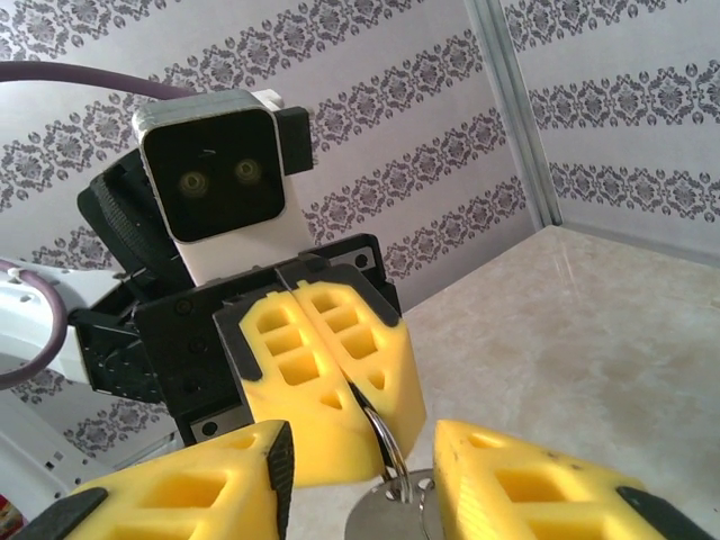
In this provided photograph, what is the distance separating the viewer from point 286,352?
126 millimetres

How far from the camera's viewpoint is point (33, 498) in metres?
0.387

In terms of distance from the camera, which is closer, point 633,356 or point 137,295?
point 137,295

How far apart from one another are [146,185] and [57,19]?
0.545m

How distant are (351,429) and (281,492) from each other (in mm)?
24

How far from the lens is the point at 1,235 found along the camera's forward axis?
2.028ft

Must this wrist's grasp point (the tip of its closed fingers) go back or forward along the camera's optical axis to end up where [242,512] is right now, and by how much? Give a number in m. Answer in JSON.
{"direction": "back", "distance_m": 0.032}

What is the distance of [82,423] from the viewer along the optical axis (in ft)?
2.371

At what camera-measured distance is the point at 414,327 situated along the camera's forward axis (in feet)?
2.391

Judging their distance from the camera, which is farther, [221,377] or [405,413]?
[221,377]

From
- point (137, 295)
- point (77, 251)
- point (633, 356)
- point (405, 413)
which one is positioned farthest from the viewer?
point (77, 251)

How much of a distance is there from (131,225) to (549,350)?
0.497 metres

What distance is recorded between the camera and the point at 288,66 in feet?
2.182

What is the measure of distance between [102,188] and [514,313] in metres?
0.566

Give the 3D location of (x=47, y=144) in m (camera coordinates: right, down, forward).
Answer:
(-0.431, -0.180, 0.603)

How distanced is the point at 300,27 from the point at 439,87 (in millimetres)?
243

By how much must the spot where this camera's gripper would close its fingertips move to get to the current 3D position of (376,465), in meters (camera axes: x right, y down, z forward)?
(0.003, 0.011, 0.014)

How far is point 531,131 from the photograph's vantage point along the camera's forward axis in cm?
78.4

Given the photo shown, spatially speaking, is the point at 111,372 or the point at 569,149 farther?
the point at 569,149

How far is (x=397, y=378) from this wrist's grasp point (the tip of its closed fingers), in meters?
0.026

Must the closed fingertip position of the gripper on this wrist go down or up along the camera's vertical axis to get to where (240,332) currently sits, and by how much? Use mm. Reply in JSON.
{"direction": "up", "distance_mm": 18}

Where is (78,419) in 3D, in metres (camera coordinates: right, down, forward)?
(-0.463, 0.237, 0.719)

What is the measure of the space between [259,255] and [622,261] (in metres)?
0.626

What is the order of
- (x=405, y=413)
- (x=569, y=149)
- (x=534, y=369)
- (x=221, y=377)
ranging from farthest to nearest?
1. (x=569, y=149)
2. (x=534, y=369)
3. (x=221, y=377)
4. (x=405, y=413)

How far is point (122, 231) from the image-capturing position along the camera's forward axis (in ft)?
0.726

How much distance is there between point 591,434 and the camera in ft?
1.404

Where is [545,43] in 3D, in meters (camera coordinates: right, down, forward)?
(0.279, -0.350, 0.663)
